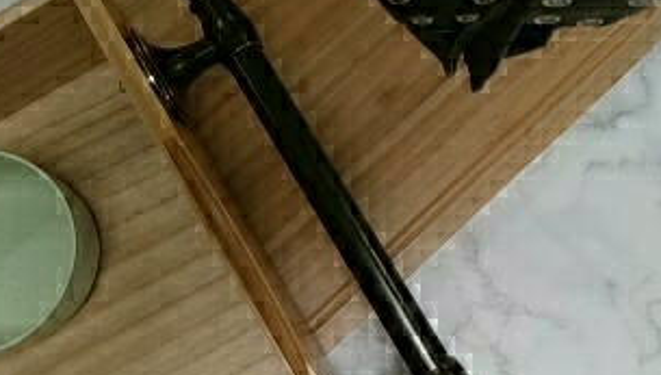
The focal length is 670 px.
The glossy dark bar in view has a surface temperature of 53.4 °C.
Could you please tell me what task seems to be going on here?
It isn't certain, but a long black bar-shaped object seems to be being placed on or picked up from a wooden surface.
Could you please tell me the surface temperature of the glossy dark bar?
53.4 °C
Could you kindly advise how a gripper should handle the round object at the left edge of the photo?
Grip it gently by its rim or sides and keep it level in case there is something in it.
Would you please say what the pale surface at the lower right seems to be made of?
White marble with grey veins, or a marble-look material.
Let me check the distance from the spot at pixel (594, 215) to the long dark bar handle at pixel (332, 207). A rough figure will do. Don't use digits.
One hundred ninety-two millimetres.
